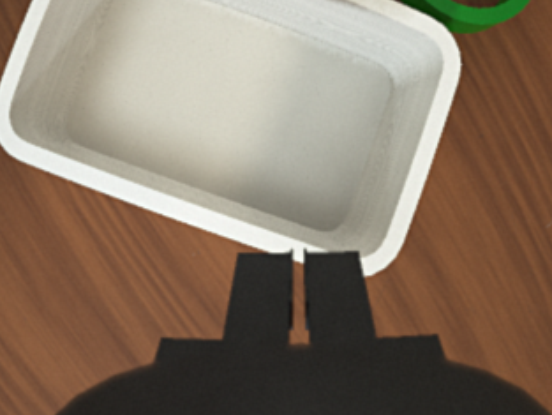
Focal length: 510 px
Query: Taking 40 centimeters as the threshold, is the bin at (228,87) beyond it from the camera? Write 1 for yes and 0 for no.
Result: 0
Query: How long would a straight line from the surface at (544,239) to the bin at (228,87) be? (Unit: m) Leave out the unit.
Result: 0.217
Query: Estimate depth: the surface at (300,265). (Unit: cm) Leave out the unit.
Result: 28.3
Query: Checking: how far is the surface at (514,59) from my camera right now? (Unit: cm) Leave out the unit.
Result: 28.1
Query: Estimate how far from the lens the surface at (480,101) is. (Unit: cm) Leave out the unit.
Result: 28.2
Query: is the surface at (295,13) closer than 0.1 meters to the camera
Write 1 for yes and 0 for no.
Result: 0
